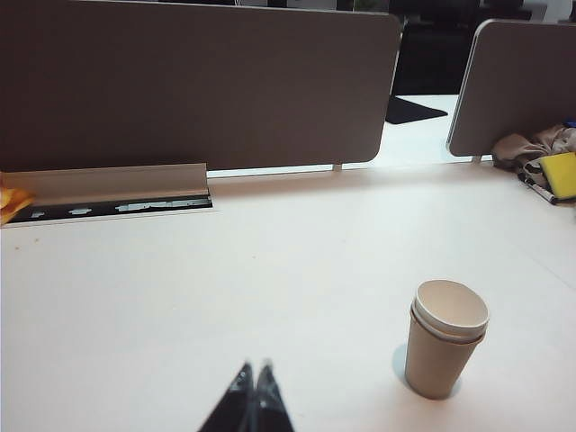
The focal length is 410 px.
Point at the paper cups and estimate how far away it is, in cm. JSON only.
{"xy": [444, 340], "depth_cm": 40.4}
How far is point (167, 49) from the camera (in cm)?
74.7
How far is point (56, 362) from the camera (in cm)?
46.5
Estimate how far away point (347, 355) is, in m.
0.500
